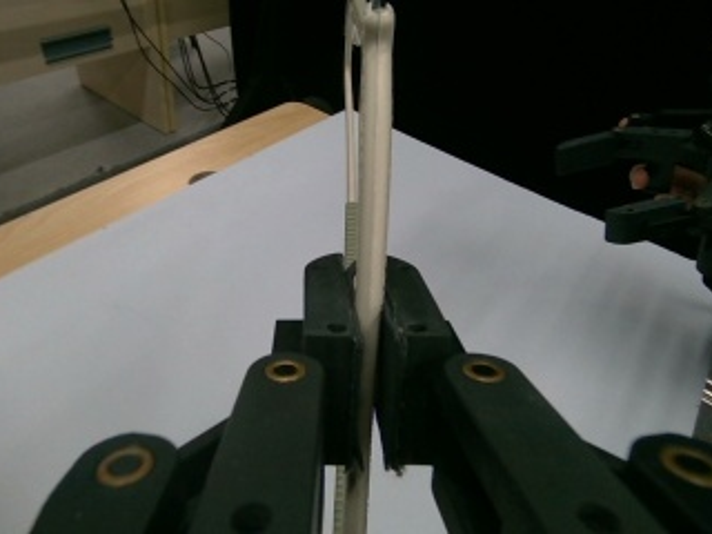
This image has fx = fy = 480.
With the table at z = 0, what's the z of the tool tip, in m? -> 0.229 m
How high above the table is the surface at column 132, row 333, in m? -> 0.000 m
